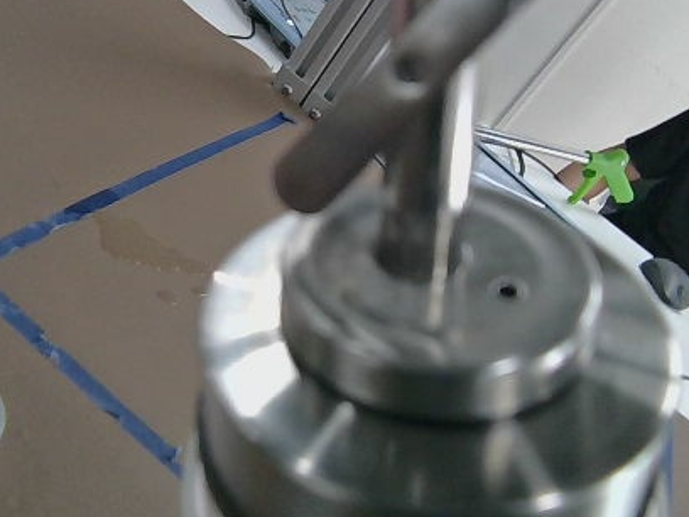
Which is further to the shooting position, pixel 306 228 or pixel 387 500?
pixel 306 228

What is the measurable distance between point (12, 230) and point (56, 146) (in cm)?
8.5

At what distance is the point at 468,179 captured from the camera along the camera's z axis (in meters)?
0.123

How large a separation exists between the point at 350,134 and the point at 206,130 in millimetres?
463

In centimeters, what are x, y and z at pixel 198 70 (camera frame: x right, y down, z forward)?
(-11.8, -15.3, 62.3)

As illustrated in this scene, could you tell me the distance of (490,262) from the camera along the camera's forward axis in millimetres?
126

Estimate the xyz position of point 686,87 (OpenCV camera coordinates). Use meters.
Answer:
(1.012, -0.508, 2.315)

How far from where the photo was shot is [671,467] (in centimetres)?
59.9

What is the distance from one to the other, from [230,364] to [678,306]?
46.21 inches

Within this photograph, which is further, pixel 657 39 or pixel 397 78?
pixel 657 39

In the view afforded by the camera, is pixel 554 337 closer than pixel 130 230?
Yes

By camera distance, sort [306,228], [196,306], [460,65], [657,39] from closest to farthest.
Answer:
[460,65], [306,228], [196,306], [657,39]

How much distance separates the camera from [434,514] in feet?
0.356

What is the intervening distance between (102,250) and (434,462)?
0.330 metres

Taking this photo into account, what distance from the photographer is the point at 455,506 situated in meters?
0.108

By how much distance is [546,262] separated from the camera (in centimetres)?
12.7

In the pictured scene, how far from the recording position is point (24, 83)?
1.555 feet

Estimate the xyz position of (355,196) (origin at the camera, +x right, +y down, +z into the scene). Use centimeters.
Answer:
(0.2, -1.0, 13.2)

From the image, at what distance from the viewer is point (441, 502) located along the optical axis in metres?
0.109

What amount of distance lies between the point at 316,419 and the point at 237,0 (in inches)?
41.09

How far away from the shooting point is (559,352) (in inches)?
4.56

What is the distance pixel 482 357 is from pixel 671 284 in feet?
3.853

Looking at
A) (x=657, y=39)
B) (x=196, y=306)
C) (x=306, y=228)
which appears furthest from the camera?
(x=657, y=39)
